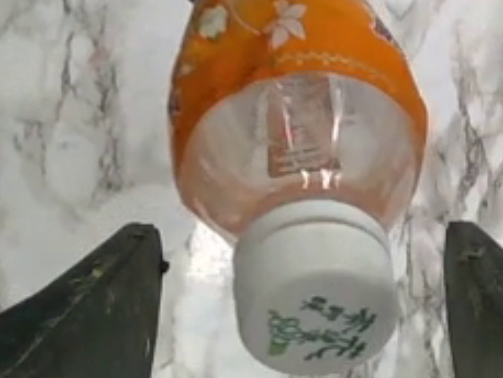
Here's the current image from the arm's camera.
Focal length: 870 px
Input: Tell me if the white cap would slide into a 1 cm opening without touching the sides.
[a] No [b] Yes
Output: [a]
Input: What distance separates the white cap from the camera?
[a] 30.6 cm [b] 14.4 cm
Output: [b]
Input: Compute the depth of the orange bottle in camera coordinates.
[a] 16.7 cm [b] 8.2 cm
Output: [a]
